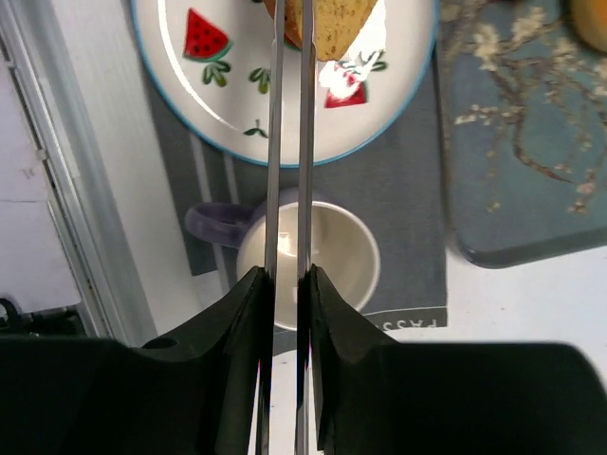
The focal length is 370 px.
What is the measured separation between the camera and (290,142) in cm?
27.0

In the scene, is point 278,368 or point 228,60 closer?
point 228,60

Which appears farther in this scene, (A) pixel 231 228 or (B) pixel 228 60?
(B) pixel 228 60

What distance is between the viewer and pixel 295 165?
26.8 cm

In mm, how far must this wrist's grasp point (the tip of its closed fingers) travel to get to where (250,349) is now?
68

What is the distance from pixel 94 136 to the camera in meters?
0.282

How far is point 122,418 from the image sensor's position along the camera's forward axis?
33 mm

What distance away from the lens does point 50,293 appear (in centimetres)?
30.5

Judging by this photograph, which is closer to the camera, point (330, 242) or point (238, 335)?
point (238, 335)

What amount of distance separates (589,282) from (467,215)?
15.7 cm

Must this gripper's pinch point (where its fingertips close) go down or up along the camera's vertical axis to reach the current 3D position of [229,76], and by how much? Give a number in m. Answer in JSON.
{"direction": "up", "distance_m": 0.131}

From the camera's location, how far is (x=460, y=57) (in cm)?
28.5

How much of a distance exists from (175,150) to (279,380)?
230mm

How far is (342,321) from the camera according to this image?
3.54 inches

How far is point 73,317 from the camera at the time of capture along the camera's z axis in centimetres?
31.6

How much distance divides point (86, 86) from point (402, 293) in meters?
0.302

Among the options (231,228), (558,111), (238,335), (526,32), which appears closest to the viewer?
(238,335)

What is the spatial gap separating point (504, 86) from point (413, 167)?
9.6 centimetres

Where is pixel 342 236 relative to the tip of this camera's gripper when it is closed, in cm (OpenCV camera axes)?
(3.3, -1.4, 10.9)

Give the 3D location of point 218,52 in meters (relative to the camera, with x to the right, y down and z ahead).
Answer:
(-0.061, -0.129, 0.264)

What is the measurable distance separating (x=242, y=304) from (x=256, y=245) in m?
0.114

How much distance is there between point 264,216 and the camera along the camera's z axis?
20.6cm

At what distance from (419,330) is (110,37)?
34.8 centimetres

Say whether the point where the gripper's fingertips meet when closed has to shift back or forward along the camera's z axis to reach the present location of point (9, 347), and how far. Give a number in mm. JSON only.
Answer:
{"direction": "back", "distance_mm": 115}

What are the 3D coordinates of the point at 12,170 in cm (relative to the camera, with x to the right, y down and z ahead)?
(-21.7, -4.7, 27.3)

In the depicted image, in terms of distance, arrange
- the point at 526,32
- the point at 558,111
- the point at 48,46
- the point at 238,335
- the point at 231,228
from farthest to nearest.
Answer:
the point at 558,111 → the point at 526,32 → the point at 48,46 → the point at 231,228 → the point at 238,335

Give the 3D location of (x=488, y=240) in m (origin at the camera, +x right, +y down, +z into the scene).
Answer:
(0.166, 0.006, 0.332)
